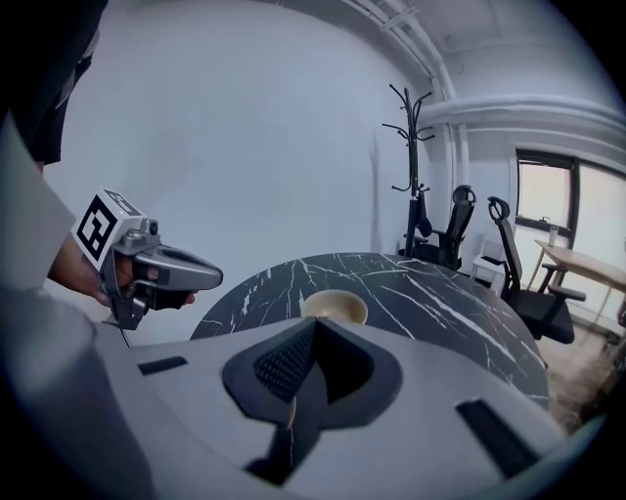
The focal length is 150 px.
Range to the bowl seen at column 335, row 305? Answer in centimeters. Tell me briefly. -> The depth of the bowl seen at column 335, row 305 is 30.0 centimetres.
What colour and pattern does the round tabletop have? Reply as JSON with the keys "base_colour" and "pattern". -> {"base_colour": "black", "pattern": "white marble-like veins"}
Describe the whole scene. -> A gripper reaches towards a dark round table with a pale bowl on it, seen through a wide fisheye lens. On the left, a person's hand holds another gripper device with a black-and-white square marker attached. Behind the table are a plain pale wall, a black coat rack, office chairs, a wooden-topped desk and a bright window.
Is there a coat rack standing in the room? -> Yes, near the wall.
